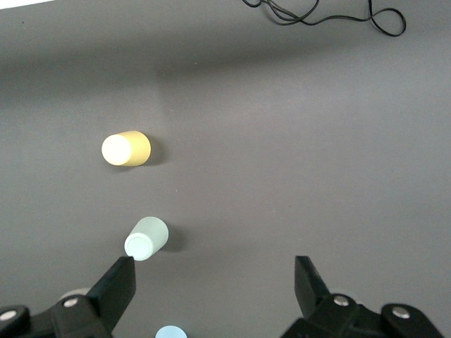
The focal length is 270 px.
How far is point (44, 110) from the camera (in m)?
0.579
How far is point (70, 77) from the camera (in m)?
0.571
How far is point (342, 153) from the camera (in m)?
0.581
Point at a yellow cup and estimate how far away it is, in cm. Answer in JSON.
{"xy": [127, 148], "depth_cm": 49.8}
